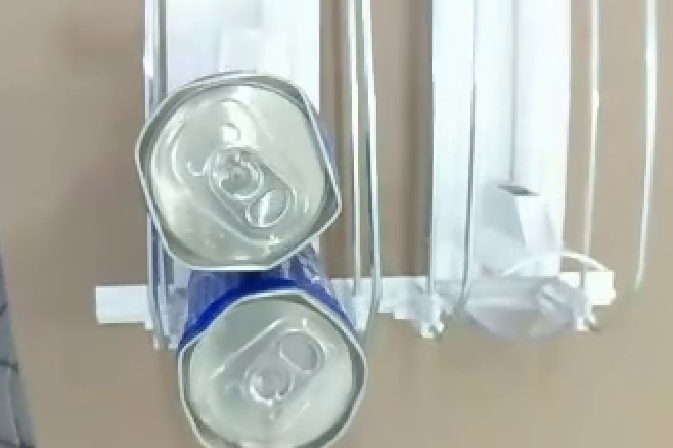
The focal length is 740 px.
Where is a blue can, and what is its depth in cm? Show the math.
Position in the image: (273, 356)
Endpoints: (181, 382), (361, 344)
Size in the image = √((361 − 181)² + (382 − 344)²) = 184 px
Actual size ≈ 5.0 cm
Depth = focal length × actual size ÷ size in the image = 740 × 5.0 ÷ 184 = 20.1 cm
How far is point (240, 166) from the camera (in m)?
0.181
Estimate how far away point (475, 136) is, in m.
0.317
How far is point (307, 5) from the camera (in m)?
0.295
